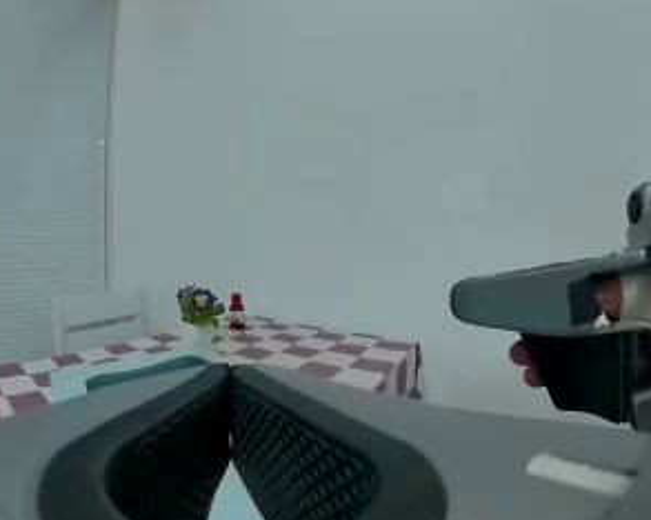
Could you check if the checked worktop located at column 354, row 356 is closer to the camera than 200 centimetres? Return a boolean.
True
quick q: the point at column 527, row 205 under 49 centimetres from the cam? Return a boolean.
False
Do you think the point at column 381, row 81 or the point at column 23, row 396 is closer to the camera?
The point at column 23, row 396
